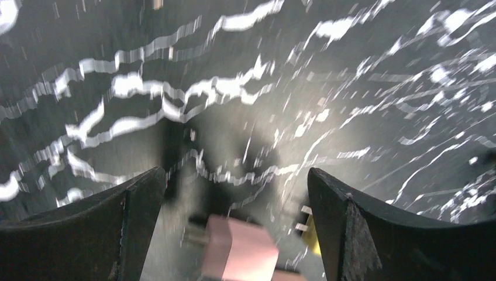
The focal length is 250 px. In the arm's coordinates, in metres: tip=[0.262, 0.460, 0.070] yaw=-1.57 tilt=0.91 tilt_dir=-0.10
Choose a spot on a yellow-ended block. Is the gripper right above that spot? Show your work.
Yellow-ended block: pixel (309, 236)
Where the gripper would land: (230, 168)
Offset right in the picture ≈ 0.059 m
Offset up in the picture ≈ -0.053 m
Picture right, in the arm's axes = (cos(yaw), sin(yaw)) = (cos(-1.57), sin(-1.57)) = (0.001, -1.000)
Picture up, in the arm's axes = (-sin(yaw), cos(yaw)) = (1.000, 0.001)
Move = offset right * picture right + offset up * picture up = 0.059 * (0.001, -1.000) + (-0.053) * (1.000, 0.001) = (-0.053, -0.059) m
Goal = tip + move = (0.262, 0.460) + (-0.053, -0.059) = (0.209, 0.401) m
Length of the move = sqrt((-0.053)^2 + (-0.059)^2) = 0.079 m
Lined up (within 0.02 m)? 0.079 >= 0.02, so no
